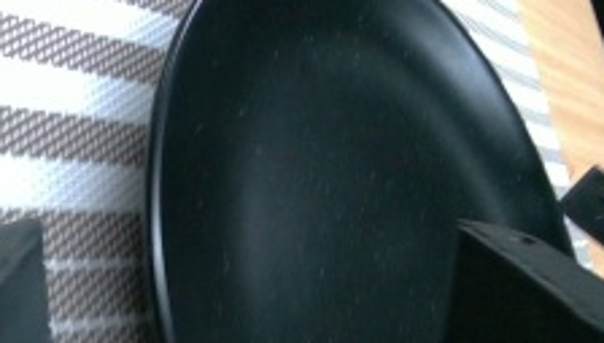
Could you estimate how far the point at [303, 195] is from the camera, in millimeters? roughly 172 millimeters
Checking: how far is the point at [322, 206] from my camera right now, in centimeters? roughly 17.7 centimeters
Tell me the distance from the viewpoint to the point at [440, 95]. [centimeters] roughly 23.8 centimeters
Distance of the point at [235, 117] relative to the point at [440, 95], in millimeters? roughly 109 millimeters
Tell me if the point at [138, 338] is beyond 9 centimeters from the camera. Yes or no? yes
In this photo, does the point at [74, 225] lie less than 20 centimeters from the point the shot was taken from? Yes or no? yes
